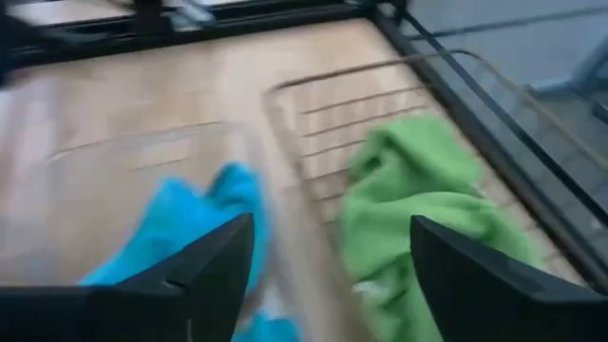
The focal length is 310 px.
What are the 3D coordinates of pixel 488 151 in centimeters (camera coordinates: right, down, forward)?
(22.1, -2.5, 37.0)

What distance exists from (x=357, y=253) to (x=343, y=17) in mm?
449

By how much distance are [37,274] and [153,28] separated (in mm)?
364

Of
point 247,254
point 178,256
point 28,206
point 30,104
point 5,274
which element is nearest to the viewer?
point 178,256

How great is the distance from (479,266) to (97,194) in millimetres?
371

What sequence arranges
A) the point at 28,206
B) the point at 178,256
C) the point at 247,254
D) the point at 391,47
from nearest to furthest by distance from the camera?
1. the point at 178,256
2. the point at 247,254
3. the point at 28,206
4. the point at 391,47

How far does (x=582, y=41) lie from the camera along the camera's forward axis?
5.922 feet

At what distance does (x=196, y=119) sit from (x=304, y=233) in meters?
0.209

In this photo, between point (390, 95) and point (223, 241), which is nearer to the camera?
point (223, 241)

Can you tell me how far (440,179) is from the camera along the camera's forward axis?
273 millimetres

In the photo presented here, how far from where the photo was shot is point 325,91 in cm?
43.6

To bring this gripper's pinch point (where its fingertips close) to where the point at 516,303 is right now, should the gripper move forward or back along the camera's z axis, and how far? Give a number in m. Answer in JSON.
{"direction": "back", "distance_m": 0.049}

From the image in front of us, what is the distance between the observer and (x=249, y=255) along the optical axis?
0.097m

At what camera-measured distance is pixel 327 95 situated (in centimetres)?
43.3

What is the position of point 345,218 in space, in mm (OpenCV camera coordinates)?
(32, 38, 256)

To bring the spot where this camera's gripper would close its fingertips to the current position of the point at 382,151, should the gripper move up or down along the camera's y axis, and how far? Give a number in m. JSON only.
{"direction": "up", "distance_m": 0.039}

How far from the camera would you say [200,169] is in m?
0.353

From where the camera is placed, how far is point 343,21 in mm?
542

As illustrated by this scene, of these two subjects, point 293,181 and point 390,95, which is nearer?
point 293,181

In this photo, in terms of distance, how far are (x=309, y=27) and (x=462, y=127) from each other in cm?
30.5

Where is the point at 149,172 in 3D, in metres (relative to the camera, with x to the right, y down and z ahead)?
(-0.178, 0.000, 0.348)

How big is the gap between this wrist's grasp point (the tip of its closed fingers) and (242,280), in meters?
0.037

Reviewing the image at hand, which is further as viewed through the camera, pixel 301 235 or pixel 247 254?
pixel 301 235

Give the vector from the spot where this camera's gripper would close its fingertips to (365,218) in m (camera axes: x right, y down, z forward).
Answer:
(0.039, 0.020, 0.147)

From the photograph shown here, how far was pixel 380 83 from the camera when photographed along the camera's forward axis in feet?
1.476

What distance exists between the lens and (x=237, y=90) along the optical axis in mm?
431

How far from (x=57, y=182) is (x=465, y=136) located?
48.5 cm
